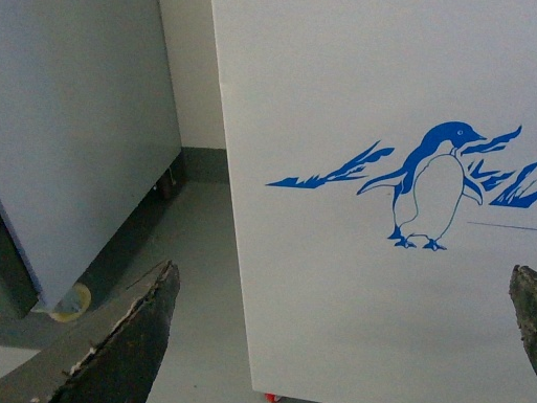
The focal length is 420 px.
- How far left or right of the fingertips is the fridge at column 430, row 92? Use inches. Round it. Answer in JSON. Count left as positive.
- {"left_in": -3}
- How much approach distance remains between the fingertips and the fridge at column 430, row 92? Use inches. Round it. Answer in JSON.
- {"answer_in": 9}
